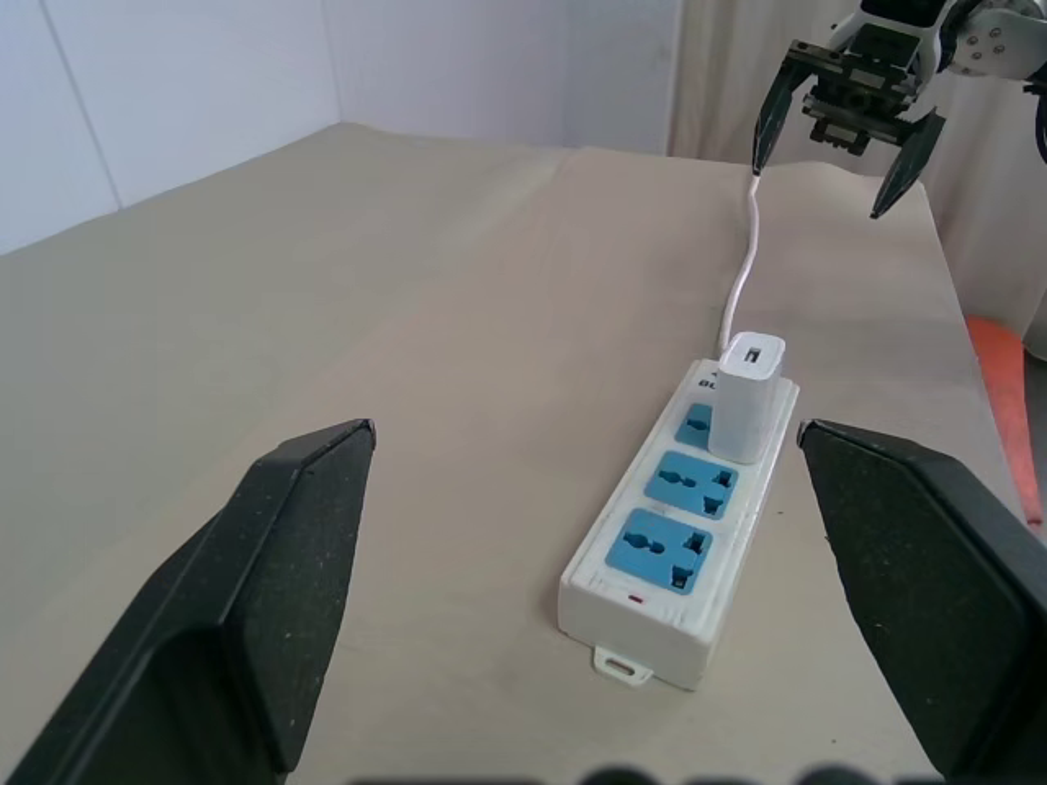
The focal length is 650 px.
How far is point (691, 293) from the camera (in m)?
0.496
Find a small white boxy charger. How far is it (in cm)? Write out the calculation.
Pixel: (750, 363)
Edges: (735, 462), (755, 333)
Span in the image = √((755 − 735)² + (462 − 333)²) = 131 px
True span ≈ 5.8 cm
Distance from the camera = focal length × true span / span in the image = 650 × 5.8 / 131 = 28.8 cm
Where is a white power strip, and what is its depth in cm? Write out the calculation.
Pixel: (648, 581)
Edges: (610, 497), (749, 546)
Span in the image = √((749 − 610)² + (546 − 497)²) = 147 px
True span ≈ 5.9 cm
Distance from the camera = focal length × true span / span in the image = 650 × 5.9 / 147 = 26.1 cm
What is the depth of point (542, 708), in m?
0.239
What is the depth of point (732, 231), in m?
0.595
